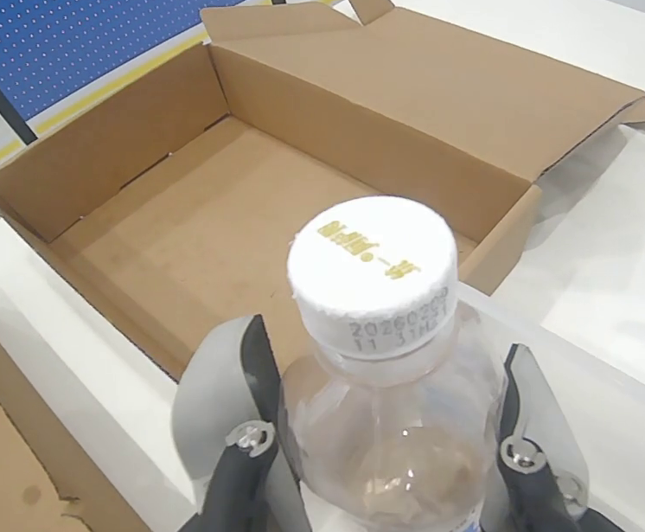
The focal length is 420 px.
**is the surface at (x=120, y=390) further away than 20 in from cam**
no

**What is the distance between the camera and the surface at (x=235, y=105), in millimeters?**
430 mm

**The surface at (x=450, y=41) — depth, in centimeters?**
48.3 cm

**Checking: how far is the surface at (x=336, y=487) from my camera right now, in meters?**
0.100 m

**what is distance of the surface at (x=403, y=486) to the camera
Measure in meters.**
0.096 m

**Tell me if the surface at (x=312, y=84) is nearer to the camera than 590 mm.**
yes

